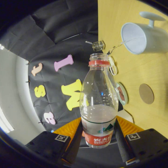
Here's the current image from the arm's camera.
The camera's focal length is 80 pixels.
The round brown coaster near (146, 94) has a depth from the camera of 0.249 m.
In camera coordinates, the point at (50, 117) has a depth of 1.011 m.
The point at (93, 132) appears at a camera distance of 0.094 m.
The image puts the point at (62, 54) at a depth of 0.982 m.
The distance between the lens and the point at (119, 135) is 0.071 m.
